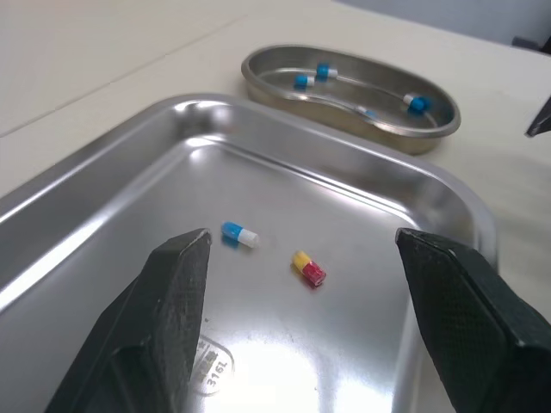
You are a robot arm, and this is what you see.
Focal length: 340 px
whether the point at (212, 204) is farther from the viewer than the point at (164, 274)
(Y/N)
Y.
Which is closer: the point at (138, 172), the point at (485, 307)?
point at (485, 307)
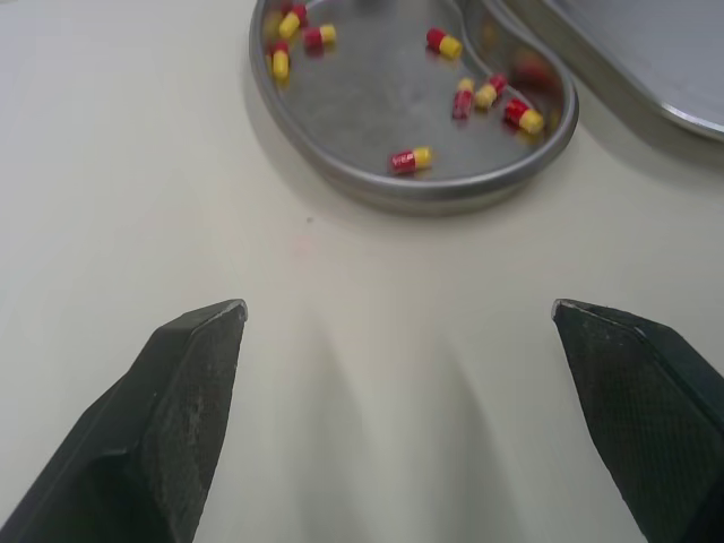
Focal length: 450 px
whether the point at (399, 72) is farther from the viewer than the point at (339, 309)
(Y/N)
Y.
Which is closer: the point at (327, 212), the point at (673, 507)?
point at (673, 507)
